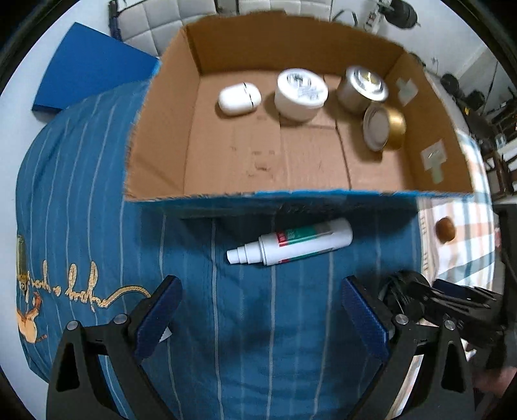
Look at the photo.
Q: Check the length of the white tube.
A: around 0.13m
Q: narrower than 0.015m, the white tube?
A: no
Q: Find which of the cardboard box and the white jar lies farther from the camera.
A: the white jar
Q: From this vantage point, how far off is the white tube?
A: around 0.19m
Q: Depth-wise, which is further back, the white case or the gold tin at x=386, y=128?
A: the white case
